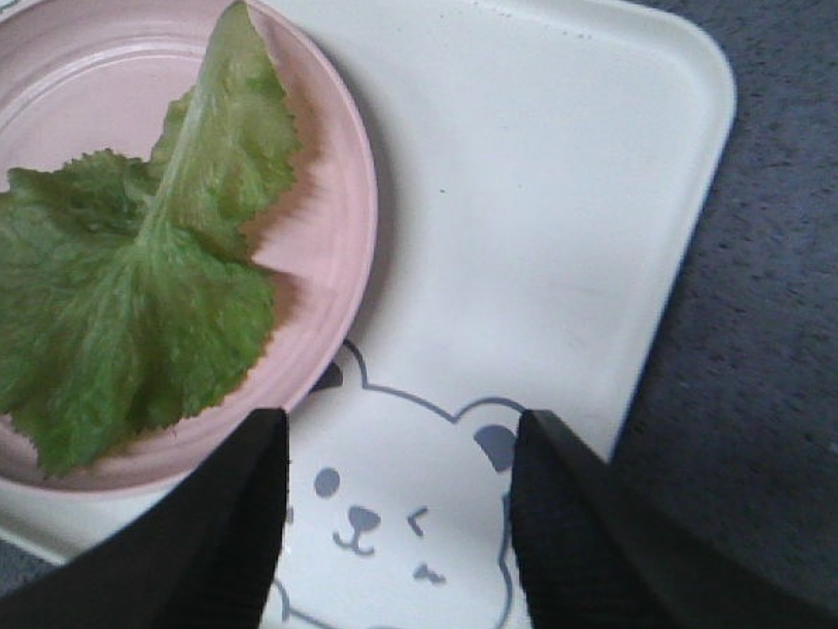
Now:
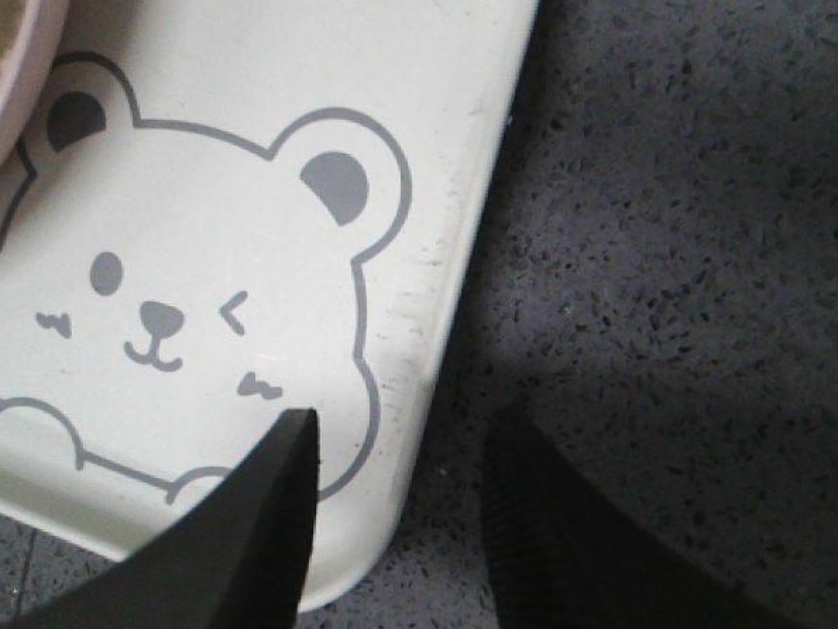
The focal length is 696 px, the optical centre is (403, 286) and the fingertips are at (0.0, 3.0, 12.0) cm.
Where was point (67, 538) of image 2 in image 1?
out of view
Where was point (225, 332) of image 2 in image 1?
[409, 533]
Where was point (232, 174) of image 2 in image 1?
[426, 428]
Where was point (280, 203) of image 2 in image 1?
[457, 452]
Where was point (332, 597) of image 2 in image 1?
out of view
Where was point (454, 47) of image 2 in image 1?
[582, 374]
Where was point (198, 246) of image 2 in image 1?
[396, 472]
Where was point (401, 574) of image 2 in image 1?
out of view
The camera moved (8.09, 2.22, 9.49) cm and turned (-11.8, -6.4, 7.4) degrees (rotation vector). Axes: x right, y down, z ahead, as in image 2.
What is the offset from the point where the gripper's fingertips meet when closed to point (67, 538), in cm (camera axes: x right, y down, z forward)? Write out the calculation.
Match in image 1: out of view, so can't triangulate
Depth by eye ~ 16.3 cm
Right of the camera = (x - centre x) * depth / focal length = (67 - 403) * 16.3 / 696 = -7.9 cm
Down from the camera = (y - centre y) * depth / focal length = (538 - 286) * 16.3 / 696 = 5.9 cm
Offset = (right, down, depth) - fingertips = (-7.9, 5.9, 16.3) - (0.0, 3.0, 12.0) = (-7.9, 2.9, 4.3) cm
Between the fingers? no
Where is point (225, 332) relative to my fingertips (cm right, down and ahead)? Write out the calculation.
Match in image 1: (409, 533)
Lens distortion: small
With the camera's turn undone = (409, 533) rotated by (11.8, 6.4, -7.4) degrees = (507, 375)
Disparity in x = 507 - 225 = 282 px
Pixels from centre = 507 - 403 = 104 px
Depth = (focal length * move right - pixels from centre * move ahead) / disparity = (696 * 8.09 - 104 * 9.49) / 282 = (5630.64 - 986.96) / 282 = 4643.68 / 282 = 16.5 cm
Right of the camera = (x - centre x) * depth / focal length = (225 - 403) * 16.5 / 696 = -4.2 cm
Down from the camera = (y - centre y) * depth / focal length = (332 - 286) * 16.5 / 696 = 1.1 cm
Offset = (right, down, depth) - fingertips = (-4.2, 1.1, 16.5) - (0.0, 3.0, 12.0) = (-4.2, -1.9, 4.5) cm
Between the fingers? no
